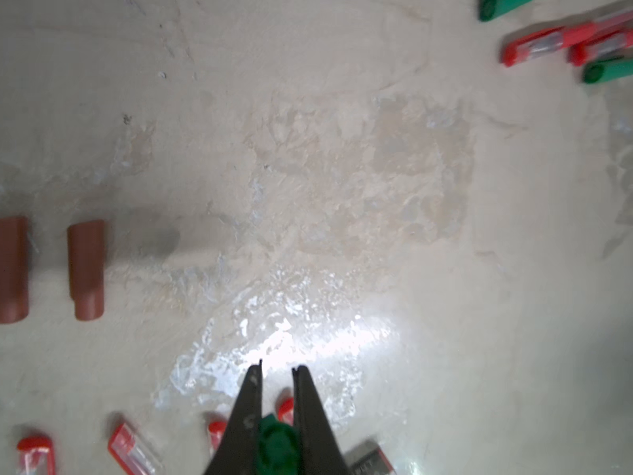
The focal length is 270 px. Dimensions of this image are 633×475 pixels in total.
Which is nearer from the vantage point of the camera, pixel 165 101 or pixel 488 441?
pixel 165 101

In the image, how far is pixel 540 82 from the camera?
19.6 cm

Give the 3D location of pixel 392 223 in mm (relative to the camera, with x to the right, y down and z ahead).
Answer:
(45, -9, 171)

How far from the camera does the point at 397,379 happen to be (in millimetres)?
194

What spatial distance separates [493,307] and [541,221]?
6.8 centimetres

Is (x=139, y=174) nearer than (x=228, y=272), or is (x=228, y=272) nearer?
(x=139, y=174)

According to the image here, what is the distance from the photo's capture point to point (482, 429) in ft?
0.781

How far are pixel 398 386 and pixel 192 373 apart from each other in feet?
0.454

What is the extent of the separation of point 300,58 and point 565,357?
1.006 feet

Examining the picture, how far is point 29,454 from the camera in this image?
0.110 metres

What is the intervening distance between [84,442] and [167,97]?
6.55 inches

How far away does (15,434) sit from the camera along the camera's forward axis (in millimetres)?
111

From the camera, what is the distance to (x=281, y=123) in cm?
13.5

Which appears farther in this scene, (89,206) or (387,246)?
(387,246)

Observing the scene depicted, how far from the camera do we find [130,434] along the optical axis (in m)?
0.130

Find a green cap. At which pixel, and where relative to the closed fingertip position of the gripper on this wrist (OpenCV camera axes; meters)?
(275,446), offset (0.005, -0.002, -0.032)

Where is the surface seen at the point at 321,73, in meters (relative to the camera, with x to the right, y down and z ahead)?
(0.001, -0.081, 0.138)

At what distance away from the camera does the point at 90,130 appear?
0.103 m
